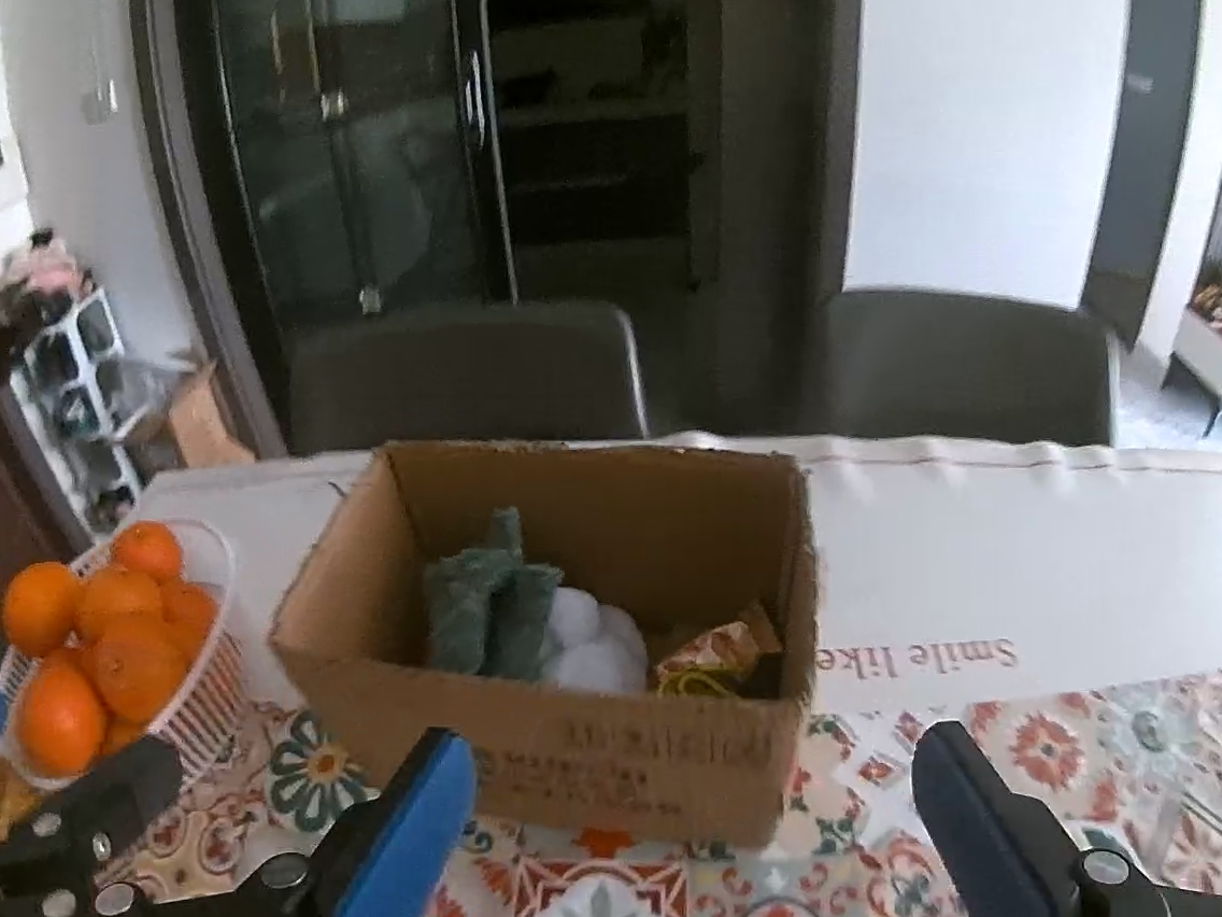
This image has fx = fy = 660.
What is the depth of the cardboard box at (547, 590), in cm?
34.9
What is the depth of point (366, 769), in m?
0.322
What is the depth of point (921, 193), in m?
1.162
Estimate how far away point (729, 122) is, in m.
1.263
